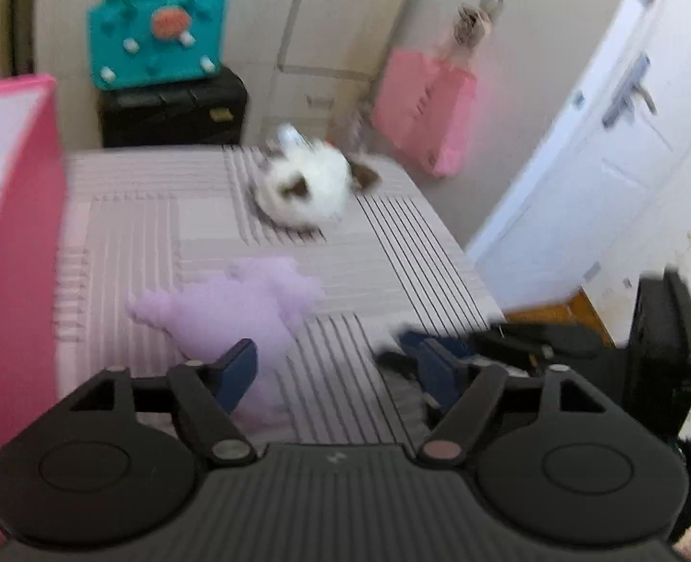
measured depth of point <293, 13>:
786 mm.
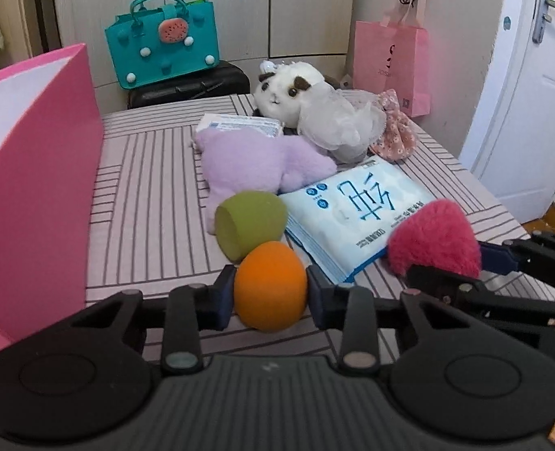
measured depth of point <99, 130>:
271 mm.
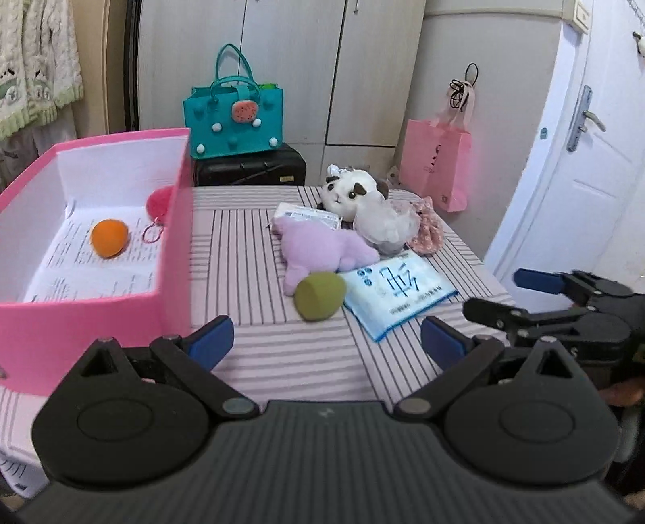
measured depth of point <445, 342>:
109 mm.
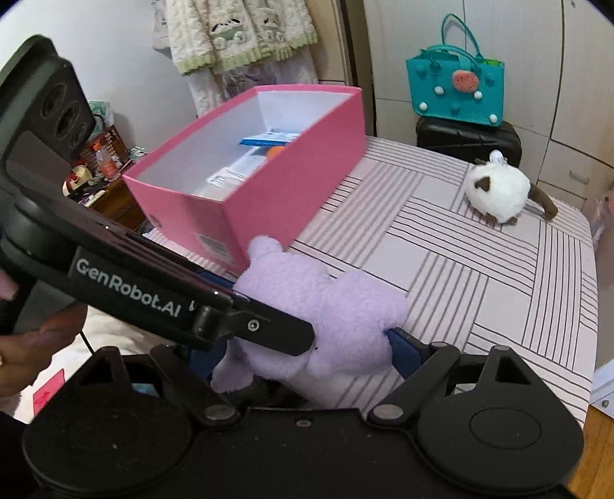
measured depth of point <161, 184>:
361 mm.
